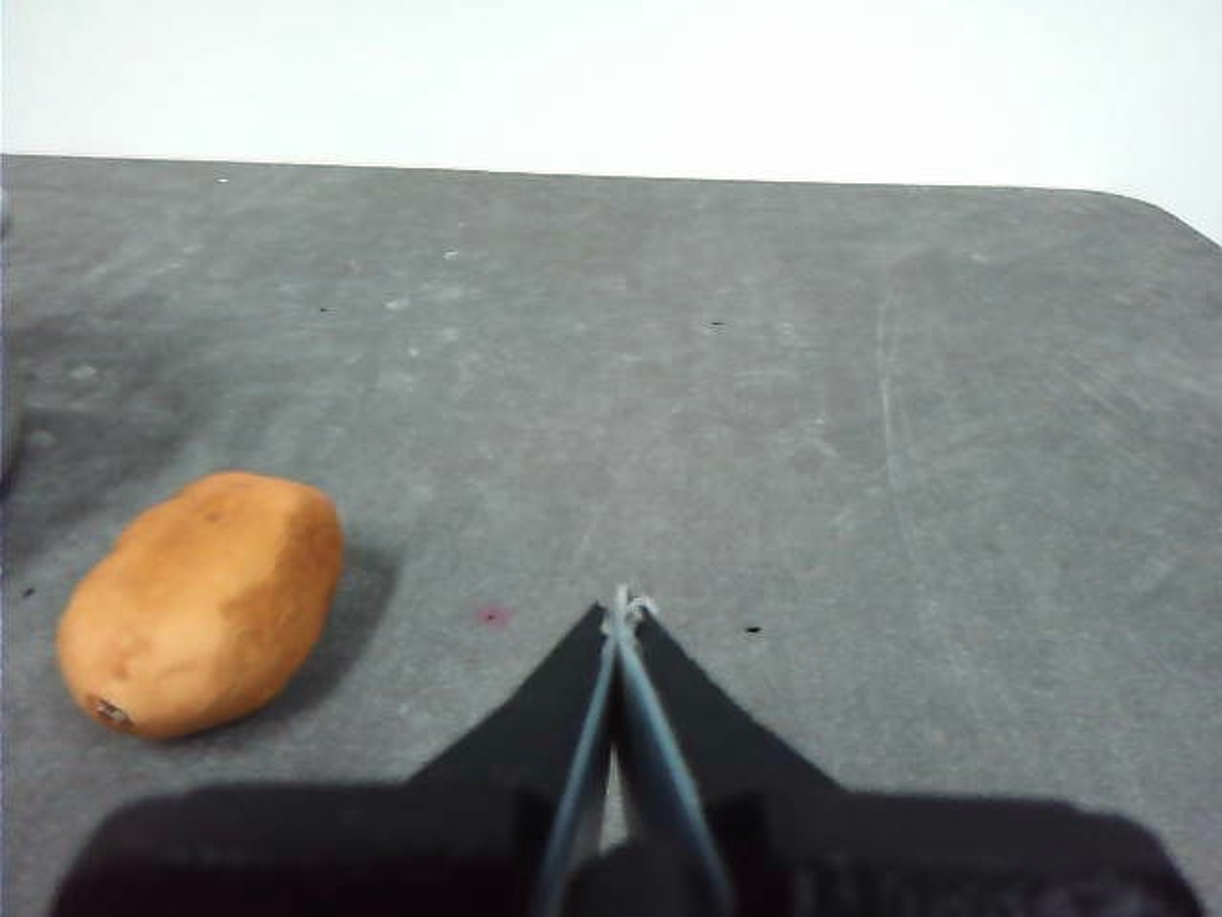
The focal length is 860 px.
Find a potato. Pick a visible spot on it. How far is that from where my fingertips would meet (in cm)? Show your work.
Where the fingertips would meet: pixel (625, 622), depth ≈ 13.4 cm
Potato: pixel (197, 619), depth ≈ 22.9 cm
Forward = object depth - fingertip depth = 22.9 - 13.4 = 9.5 cm
Right of the fingertips ≈ -11.3 cm
Down from the fingertips ≈ 1.8 cm
Total distance = √(forward² + right² + down²) = √(9.5² + (-11.3)² + 1.8²) = 14.9 cm
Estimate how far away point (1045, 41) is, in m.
0.649
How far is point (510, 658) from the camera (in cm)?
28.4
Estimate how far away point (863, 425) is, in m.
0.407
